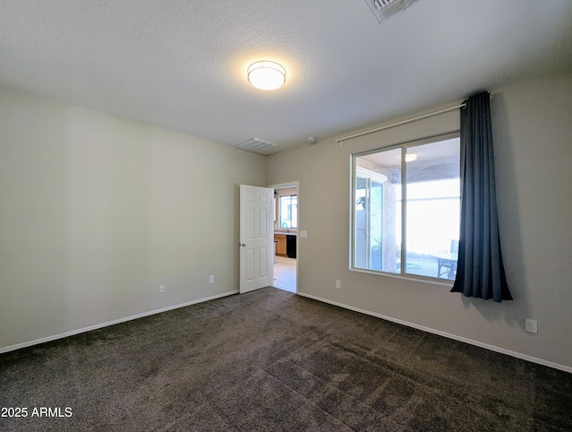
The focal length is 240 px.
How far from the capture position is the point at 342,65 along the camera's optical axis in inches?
85.2

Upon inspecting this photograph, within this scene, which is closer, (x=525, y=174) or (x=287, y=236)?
(x=525, y=174)

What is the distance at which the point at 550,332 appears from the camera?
2226 millimetres

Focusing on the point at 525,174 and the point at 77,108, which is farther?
the point at 77,108

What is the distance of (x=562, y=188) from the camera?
7.24ft

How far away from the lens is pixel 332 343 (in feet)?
8.71

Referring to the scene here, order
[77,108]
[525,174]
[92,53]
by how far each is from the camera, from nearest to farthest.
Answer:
[92,53]
[525,174]
[77,108]

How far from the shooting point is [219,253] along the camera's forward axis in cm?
433

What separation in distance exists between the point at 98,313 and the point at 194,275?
1295 mm

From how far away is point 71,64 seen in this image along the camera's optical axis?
2144 mm

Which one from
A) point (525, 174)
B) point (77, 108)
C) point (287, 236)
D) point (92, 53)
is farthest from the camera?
point (287, 236)

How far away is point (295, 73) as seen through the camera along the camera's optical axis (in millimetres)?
2283

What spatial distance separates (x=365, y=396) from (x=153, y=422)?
1.53 meters

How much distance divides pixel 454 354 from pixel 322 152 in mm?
3211

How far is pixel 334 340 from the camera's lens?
274cm

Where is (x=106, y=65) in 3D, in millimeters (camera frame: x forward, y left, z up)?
(2169, 1637, 1366)

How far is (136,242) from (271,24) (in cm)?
314

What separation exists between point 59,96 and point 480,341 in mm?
5405

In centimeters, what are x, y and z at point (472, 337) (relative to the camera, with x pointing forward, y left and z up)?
(264, -207, -135)

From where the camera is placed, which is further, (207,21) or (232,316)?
(232,316)

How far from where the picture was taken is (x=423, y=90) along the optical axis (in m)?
2.58

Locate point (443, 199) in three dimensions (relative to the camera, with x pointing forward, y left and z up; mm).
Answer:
(2982, -1978, 209)

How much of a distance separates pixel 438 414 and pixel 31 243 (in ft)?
13.6
